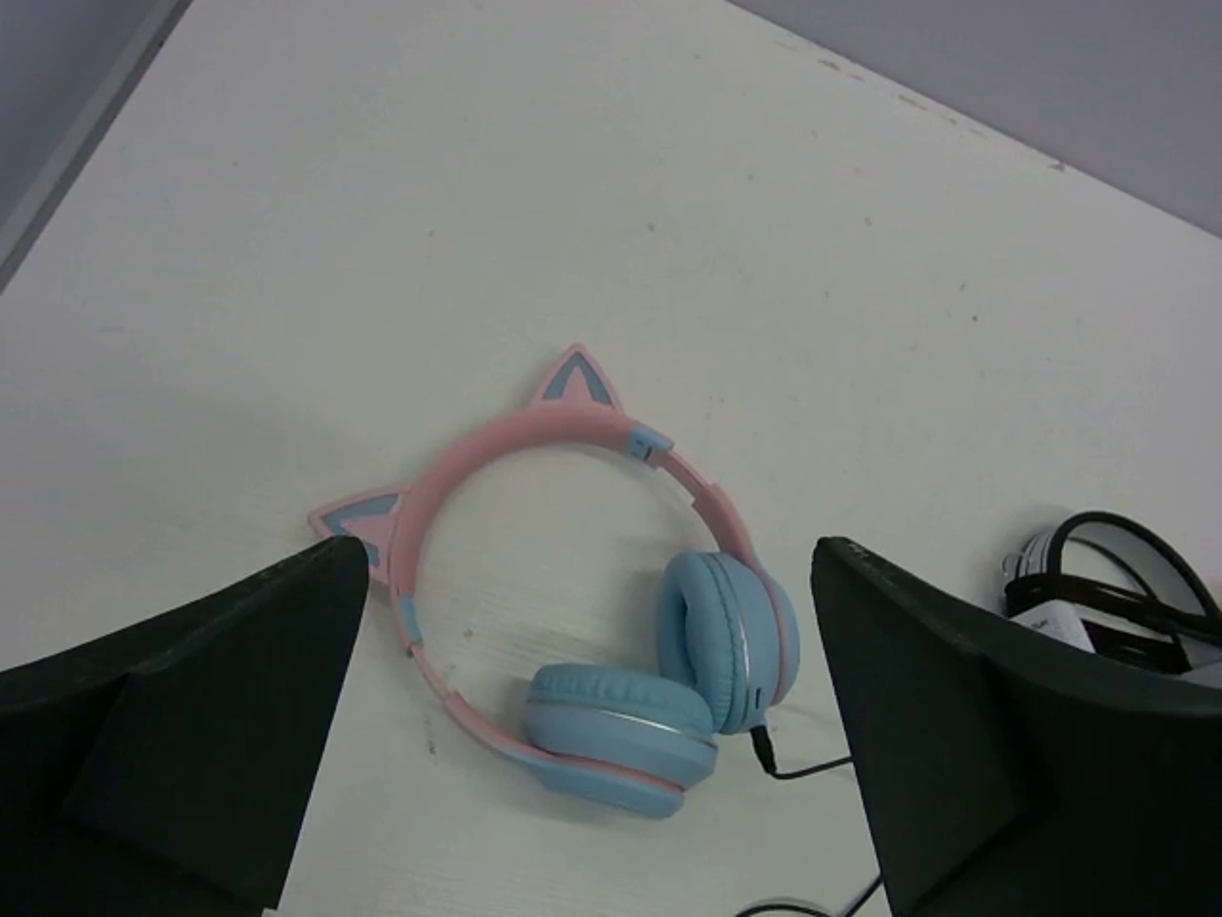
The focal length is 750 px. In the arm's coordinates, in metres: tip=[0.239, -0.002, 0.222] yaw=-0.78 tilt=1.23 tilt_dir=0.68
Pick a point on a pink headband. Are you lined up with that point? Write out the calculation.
Pink headband: at (575, 405)
Spot straight below the gripper: (463, 652)
Error right in the picture ≈ 0.049 m
Error up in the picture ≈ 0.127 m
Picture right, in the arm's axes = (cos(yaw), sin(yaw)) = (cos(-0.78), sin(-0.78)) = (0.711, -0.703)
Picture up, in the arm's axes = (-sin(yaw), cos(yaw)) = (0.703, 0.711)
Move = error right · picture right + error up · picture up = 0.049 · (0.711, -0.703) + 0.127 · (0.703, 0.711) = (0.124, 0.056) m
Target = tip + move = (0.239, -0.002) + (0.124, 0.056) = (0.363, 0.054) m
Length of the move = √(0.124² + 0.056²) = 0.136 m
Lined up (within 0.02 m)? 0.136 ≥ 0.02, so no
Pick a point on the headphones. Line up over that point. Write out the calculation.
Headphones: at (617, 736)
Spot straight below the gripper: (463, 652)
Error right in the picture ≈ 0.058 m
Error up in the picture ≈ -0.038 m
Picture right, in the arm's axes = (cos(yaw), sin(yaw)) = (cos(-0.78), sin(-0.78)) = (0.711, -0.703)
Picture up, in the arm's axes = (-sin(yaw), cos(yaw)) = (0.703, 0.711)
Move = error right · picture right + error up · picture up = 0.058 · (0.711, -0.703) + (-0.038) · (0.703, 0.711) = (0.015, -0.068) m
Target = tip + move = (0.239, -0.002) + (0.015, -0.068) = (0.254, -0.070) m
Length of the move = √(0.015² + (-0.068)²) = 0.070 m
Lined up already (within 0.02 m)? 0.070 ≥ 0.02, so no
